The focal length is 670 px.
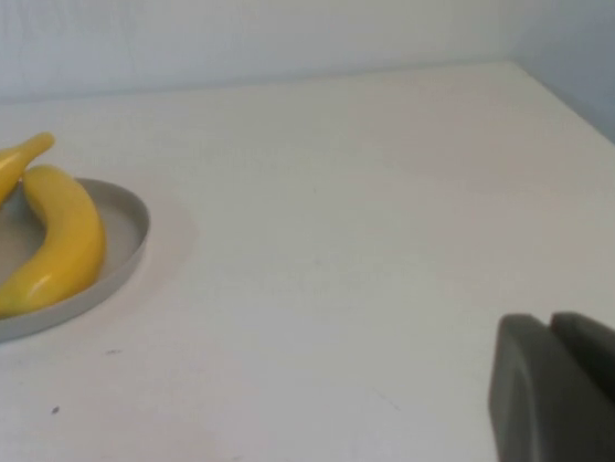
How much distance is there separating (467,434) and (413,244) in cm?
17.8

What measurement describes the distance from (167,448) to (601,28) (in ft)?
2.423

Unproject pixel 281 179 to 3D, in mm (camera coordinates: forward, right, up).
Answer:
(587, -23, 45)

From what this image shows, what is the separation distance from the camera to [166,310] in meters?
0.428

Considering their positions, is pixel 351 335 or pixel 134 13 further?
pixel 134 13

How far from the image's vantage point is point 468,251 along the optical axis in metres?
0.477

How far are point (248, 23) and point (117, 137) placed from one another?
20.1cm

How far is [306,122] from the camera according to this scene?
27.71 inches

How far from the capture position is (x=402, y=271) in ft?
1.501

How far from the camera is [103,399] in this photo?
0.361 meters

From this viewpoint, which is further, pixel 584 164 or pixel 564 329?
pixel 584 164

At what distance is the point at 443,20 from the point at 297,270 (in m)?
0.463

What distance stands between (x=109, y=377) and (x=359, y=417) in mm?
142

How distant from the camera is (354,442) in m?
0.329

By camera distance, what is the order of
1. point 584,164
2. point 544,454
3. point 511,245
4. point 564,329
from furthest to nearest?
point 584,164 → point 511,245 → point 564,329 → point 544,454

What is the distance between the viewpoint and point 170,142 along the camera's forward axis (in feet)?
2.202

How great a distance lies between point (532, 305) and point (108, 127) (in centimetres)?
48.1

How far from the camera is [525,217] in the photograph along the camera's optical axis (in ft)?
1.691

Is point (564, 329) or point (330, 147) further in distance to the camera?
point (330, 147)

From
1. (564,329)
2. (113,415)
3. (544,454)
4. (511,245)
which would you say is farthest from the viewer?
(511,245)

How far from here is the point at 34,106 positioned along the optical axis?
777mm

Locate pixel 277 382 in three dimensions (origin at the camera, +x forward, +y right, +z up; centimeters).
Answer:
(36.7, -1.6, -8.4)

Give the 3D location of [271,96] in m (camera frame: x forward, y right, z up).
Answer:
(0.777, -0.042, 0.155)
